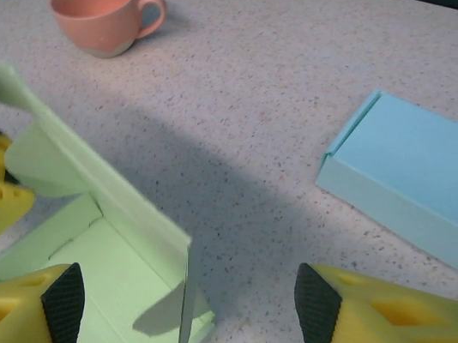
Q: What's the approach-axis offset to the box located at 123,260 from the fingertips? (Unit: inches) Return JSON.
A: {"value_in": 6}
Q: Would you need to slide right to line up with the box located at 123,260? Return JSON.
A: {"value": false}
